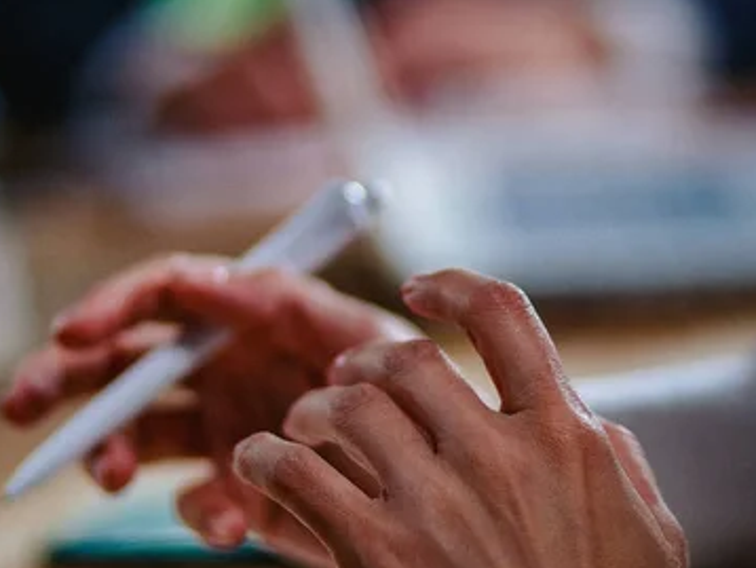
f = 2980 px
The surface at <195, 298> — depth, in inches? Tell me briefly.
Looks like 32.2 inches.
Between the white pen located at <199, 343> and the surface at <708, 408>, what's the distance, in inches? Tell me briefly.
I'd say 5.7 inches.
What's the range from the camera to the white pen located at <199, 343>, in inches? Tell me briefly.
The white pen located at <199, 343> sits about 32.5 inches away.
How far away does the surface at <706, 442> sit from the point where this was shot, in inches? Tell me briefly.
About 32.8 inches from the camera.
Does the surface at <708, 408> appear deeper in the image than the surface at <628, 550>?
Yes
Distance of the surface at <628, 550> relative to the surface at <195, 298>, in inches? Tell me briefly.
Just about 7.5 inches.
